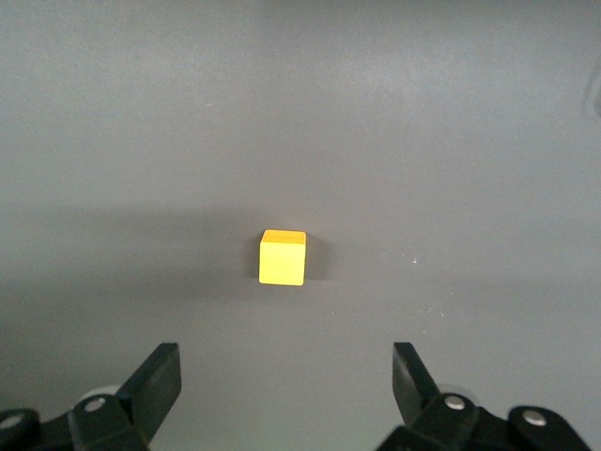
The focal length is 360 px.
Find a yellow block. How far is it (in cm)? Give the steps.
Position in the image: (283, 246)
Endpoints: (260, 256), (304, 258)
Size in pixels = √((304 - 260)² + (258 - 256)²) = 44 px
Actual size ≈ 4.8 cm
Distance = focal length · actual size / size in pixels = 360 · 4.8 / 44 = 39.3 cm
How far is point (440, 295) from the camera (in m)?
0.471
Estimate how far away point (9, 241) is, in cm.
45.1
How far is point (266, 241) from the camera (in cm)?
39.8
